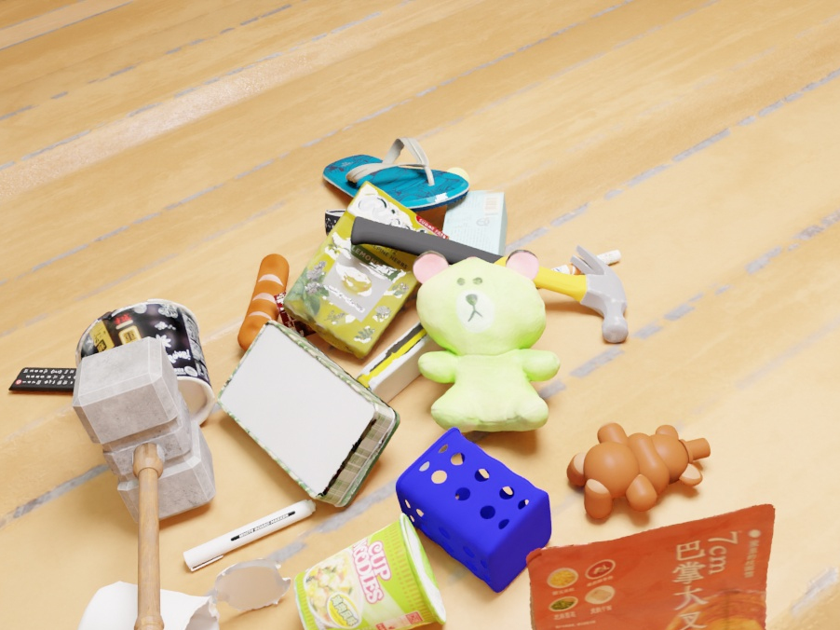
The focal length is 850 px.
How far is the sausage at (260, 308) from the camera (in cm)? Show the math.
Opposite edges: (277, 253), (246, 350)
Actual size parallel to the image plane ≈ 12.6 cm
Size in pixels = sqrt((277 - 246)^2 + (350 - 253)^2) = 102 px
Distance = focal length * actual size / size in pixels = 850 * 12.6 / 102 = 105.0 cm
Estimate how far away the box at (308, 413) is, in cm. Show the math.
Opposite edges: (239, 363), (371, 468)
Actual size parallel to the image plane ≈ 17.5 cm
Size in pixels = sqrt((371 - 239)^2 + (468 - 363)^2) = 169 px
Distance = focal length * actual size / size in pixels = 850 * 17.5 / 169 = 88.0 cm
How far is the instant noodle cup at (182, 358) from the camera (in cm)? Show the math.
Opposite edges: (82, 334), (215, 401)
Actual size parallel to the image plane ≈ 16.4 cm
Size in pixels = sqrt((215 - 82)^2 + (401 - 334)^2) = 149 px
Distance = focal length * actual size / size in pixels = 850 * 16.4 / 149 = 93.6 cm
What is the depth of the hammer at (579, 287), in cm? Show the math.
Opposite edges: (355, 219), (627, 325)
Actual size parallel to the image plane ≈ 33.0 cm
Size in pixels = sqrt((627 - 355)^2 + (325 - 219)^2) = 292 px
Distance = focal length * actual size / size in pixels = 850 * 33.0 / 292 = 96.1 cm
